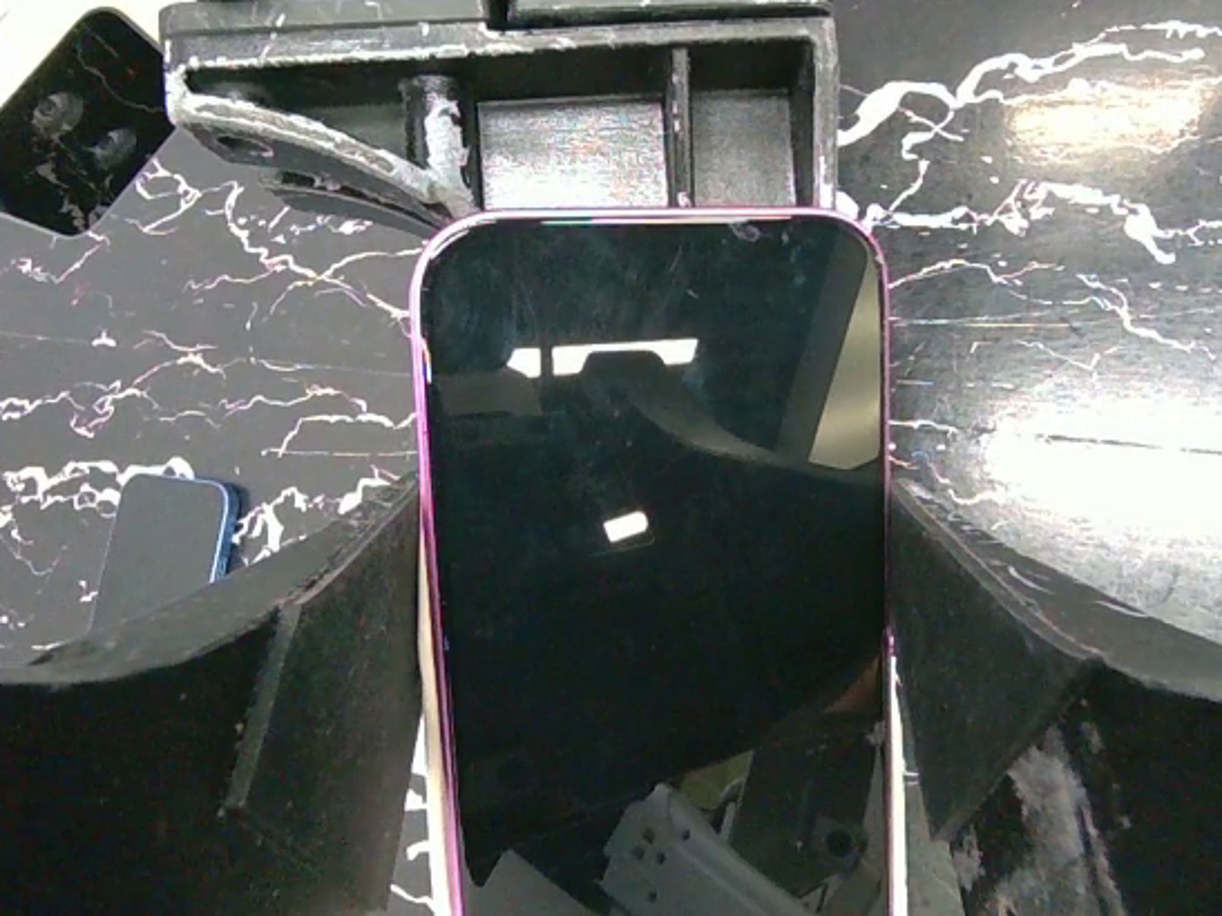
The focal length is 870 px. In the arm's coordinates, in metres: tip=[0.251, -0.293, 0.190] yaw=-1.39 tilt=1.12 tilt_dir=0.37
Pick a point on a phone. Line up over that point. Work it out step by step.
Phone: pixel (653, 385)
Spot straight below the gripper: (673, 500)
Offset right in the image ≈ 0.008 m (measured parallel to the ground, though from here the point appears left of the landing spot)
Offset up in the image ≈ 0.014 m
Image right, in the arm's axes = (cos(yaw), sin(yaw)) = (cos(-1.39), sin(-1.39)) = (0.180, -0.984)
Image up, in the arm's axes = (-sin(yaw), cos(yaw)) = (0.984, 0.180)
Move = offset right × image right + offset up × image up = 0.008 × (0.180, -0.984) + 0.014 × (0.984, 0.180) = (0.015, -0.005) m
New position = tip + move = (0.251, -0.293) + (0.015, -0.005) = (0.266, -0.298) m
Length of the move = √(0.015² + (-0.005)²) = 0.016 m
Lined up already (within 0.02 m)? 0.016 < 0.02, so yes
